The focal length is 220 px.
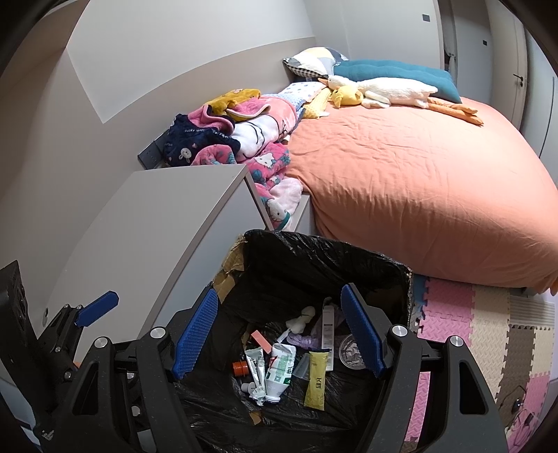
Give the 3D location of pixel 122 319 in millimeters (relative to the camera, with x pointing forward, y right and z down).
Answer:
(248, -245, 132)

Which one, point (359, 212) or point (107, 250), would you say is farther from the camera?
point (359, 212)

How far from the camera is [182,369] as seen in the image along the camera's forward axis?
67 mm

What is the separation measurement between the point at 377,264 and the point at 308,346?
0.810 feet

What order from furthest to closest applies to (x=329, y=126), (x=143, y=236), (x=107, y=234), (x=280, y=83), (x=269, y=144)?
(x=280, y=83), (x=329, y=126), (x=269, y=144), (x=107, y=234), (x=143, y=236)

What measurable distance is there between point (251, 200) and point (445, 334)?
959 millimetres

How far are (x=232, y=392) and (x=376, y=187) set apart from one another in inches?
29.71

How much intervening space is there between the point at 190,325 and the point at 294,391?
42.6 centimetres

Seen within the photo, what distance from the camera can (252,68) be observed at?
1.012 m

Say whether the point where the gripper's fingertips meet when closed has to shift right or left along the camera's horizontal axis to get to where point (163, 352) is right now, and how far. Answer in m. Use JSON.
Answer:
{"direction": "left", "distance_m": 0.048}

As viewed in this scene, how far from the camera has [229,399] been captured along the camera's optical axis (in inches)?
13.12

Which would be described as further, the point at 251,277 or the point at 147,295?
the point at 251,277

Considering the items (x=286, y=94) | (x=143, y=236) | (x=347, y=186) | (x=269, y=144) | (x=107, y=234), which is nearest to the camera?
(x=143, y=236)

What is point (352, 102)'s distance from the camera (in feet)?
3.558

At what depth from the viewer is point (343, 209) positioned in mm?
753

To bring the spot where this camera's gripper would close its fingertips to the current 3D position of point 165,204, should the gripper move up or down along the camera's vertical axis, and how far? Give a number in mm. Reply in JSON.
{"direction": "up", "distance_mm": 99}

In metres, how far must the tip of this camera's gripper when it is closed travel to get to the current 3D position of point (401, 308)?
0.237

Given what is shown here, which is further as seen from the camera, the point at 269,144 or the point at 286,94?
the point at 286,94

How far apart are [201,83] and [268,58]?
0.702 meters

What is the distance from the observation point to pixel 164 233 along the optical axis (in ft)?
1.111

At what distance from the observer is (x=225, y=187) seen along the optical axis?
0.368 meters

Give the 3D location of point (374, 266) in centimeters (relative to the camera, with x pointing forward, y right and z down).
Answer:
(31.1, 14.9, 5.0)

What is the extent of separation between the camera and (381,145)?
0.806 m

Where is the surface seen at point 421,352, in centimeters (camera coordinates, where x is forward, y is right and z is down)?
(5.9, 5.4, 4.5)

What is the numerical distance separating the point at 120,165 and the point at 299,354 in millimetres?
775

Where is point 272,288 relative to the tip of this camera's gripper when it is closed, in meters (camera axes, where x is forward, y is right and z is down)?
(0.362, -0.016, 0.090)

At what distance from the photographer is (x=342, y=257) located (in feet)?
1.132
